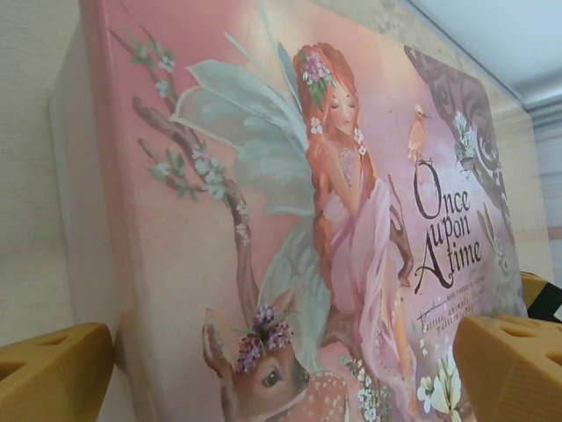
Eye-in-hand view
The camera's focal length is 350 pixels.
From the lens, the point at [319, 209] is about 104 millimeters away.
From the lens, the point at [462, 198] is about 181 millimeters away.
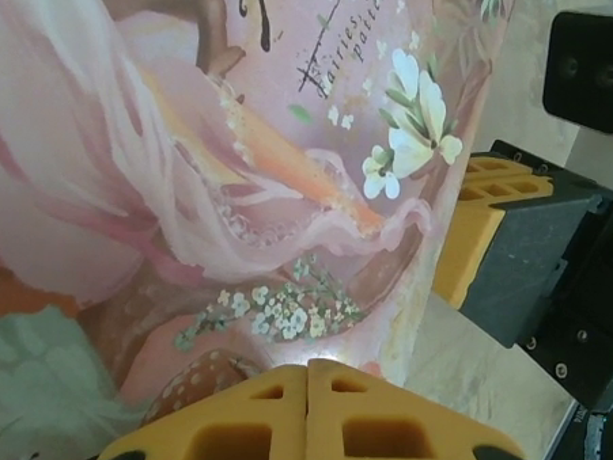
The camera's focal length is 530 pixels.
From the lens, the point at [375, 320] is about 115 millimeters away.
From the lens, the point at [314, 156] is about 100 millimeters away.
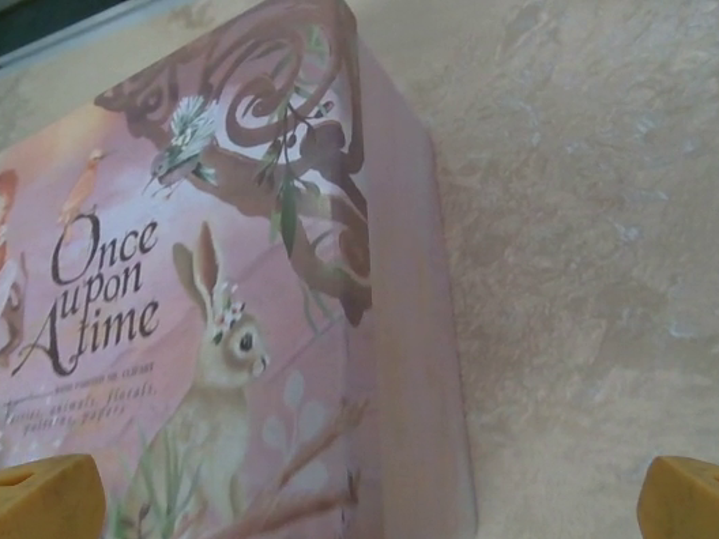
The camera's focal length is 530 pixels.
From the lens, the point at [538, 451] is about 164 millimeters away.
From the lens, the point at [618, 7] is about 204 millimeters away.
